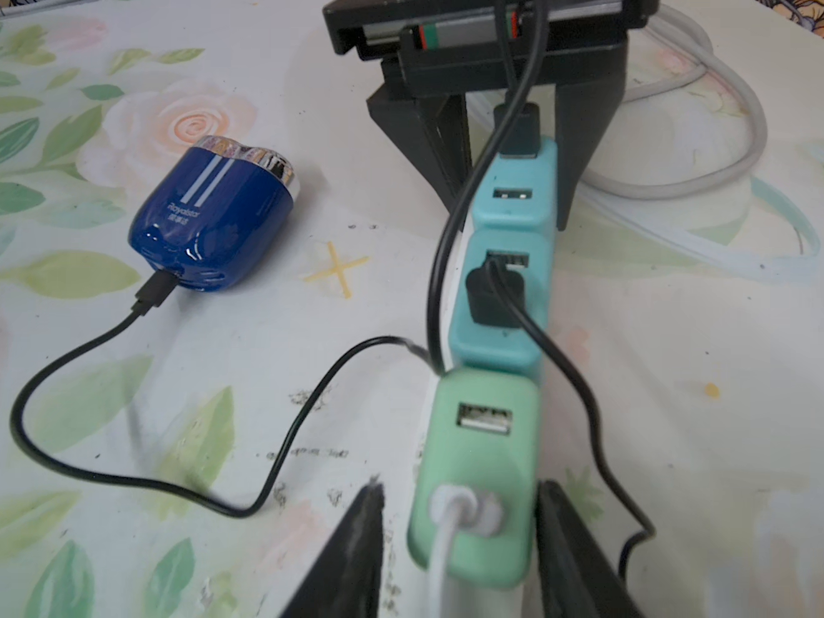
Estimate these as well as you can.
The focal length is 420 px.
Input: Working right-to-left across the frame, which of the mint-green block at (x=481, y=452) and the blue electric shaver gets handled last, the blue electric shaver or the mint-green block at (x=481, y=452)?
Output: the blue electric shaver
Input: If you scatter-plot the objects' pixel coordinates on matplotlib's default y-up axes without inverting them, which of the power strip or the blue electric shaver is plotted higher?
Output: the power strip
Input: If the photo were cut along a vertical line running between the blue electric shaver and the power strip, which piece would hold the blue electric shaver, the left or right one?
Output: left
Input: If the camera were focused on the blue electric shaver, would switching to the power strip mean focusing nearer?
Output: yes
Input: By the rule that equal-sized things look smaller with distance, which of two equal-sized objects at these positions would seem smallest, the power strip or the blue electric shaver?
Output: the blue electric shaver
